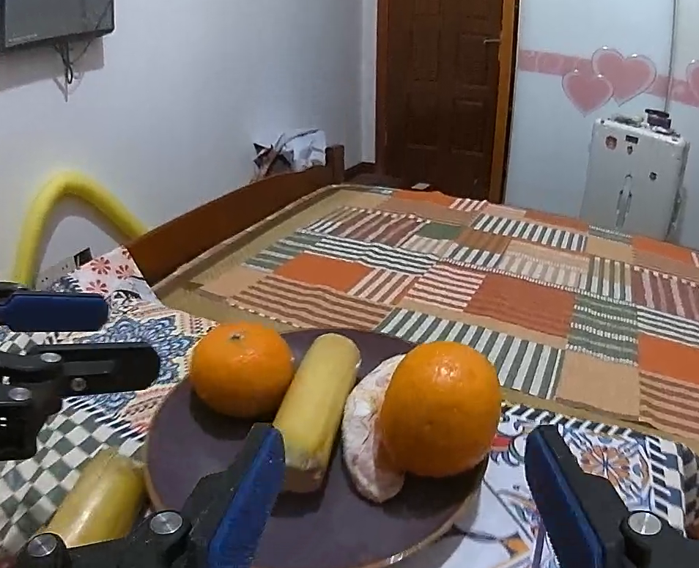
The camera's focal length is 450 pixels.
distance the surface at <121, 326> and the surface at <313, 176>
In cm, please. It's about 101.7 cm.
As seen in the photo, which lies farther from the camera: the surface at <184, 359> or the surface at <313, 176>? I think the surface at <313, 176>.
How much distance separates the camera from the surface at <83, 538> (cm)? Its depth is about 16.1 cm.
